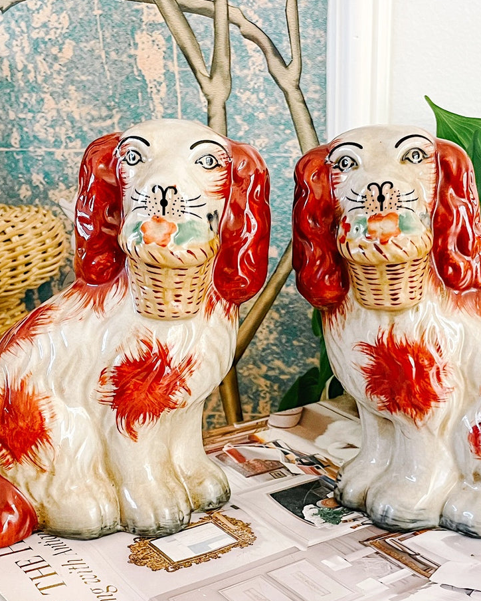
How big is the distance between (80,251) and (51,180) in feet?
1.07

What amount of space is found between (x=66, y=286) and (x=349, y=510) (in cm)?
44

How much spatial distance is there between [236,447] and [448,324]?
0.94ft

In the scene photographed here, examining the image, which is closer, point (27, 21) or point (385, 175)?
point (385, 175)

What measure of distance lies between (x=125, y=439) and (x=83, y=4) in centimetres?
49

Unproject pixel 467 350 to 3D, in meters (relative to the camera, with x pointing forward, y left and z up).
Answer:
(0.55, -0.16, -0.04)

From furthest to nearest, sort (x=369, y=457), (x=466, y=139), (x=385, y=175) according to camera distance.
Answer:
(x=466, y=139)
(x=369, y=457)
(x=385, y=175)

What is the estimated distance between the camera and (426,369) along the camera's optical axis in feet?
1.80

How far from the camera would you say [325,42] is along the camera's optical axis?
88 cm

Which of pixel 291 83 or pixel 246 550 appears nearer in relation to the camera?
pixel 246 550

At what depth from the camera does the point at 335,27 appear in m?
0.87

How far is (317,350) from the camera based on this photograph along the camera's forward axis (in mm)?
942

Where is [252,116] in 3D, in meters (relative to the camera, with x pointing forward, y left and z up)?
(0.89, -0.01, 0.20)

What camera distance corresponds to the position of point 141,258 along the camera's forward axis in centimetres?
50

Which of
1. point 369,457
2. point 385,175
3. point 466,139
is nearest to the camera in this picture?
point 385,175

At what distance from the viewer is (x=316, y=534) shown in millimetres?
587

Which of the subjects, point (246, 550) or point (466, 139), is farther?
point (466, 139)

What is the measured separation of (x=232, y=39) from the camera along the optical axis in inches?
34.2

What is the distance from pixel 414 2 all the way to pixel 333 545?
60 cm

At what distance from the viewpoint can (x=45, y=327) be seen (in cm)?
56

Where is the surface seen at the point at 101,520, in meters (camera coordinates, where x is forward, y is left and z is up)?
(0.57, 0.10, -0.16)

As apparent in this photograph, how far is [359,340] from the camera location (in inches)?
22.2

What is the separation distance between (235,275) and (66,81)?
39cm
